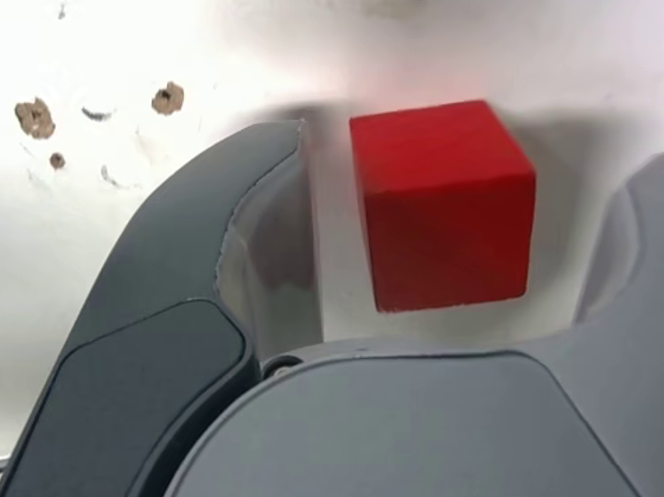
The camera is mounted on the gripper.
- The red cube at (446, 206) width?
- Approximately 3.9 cm.
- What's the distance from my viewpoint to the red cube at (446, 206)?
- Approximately 12.5 cm.
